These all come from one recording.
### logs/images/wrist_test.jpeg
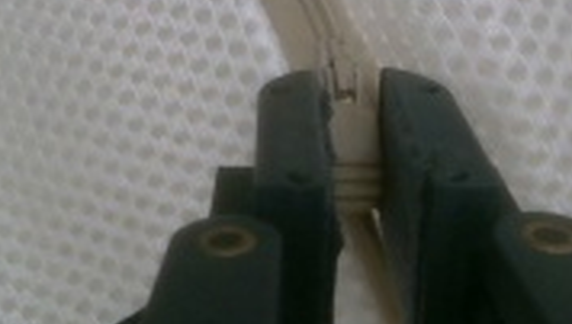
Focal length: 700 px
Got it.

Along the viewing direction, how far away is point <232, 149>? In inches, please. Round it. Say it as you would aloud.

Four inches.

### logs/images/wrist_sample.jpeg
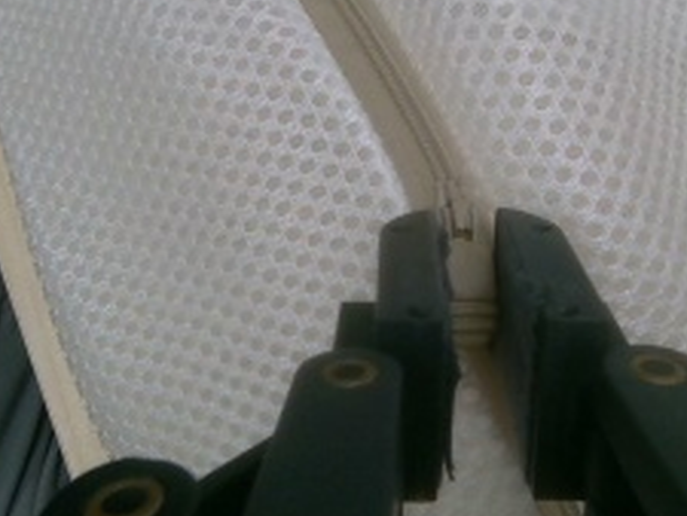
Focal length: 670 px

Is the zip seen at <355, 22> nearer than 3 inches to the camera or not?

No.

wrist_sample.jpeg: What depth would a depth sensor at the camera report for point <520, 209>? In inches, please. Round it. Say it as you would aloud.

Four inches.

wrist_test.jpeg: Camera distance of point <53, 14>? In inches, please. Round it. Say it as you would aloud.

Five inches.

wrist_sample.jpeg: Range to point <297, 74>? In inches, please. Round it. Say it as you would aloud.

Five inches.

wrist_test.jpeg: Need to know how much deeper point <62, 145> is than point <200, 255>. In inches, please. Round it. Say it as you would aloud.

Two inches.

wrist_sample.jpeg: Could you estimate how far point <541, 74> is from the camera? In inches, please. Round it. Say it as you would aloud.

Five inches.

